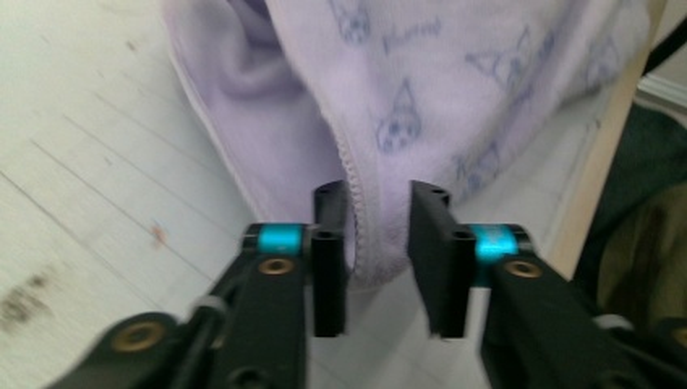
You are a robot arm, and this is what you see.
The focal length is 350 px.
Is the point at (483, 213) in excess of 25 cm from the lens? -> No
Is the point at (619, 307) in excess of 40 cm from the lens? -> No
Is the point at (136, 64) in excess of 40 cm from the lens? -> No
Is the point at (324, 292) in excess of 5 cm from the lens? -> Yes
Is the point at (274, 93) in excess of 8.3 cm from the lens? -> Yes
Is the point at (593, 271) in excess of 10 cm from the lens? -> Yes
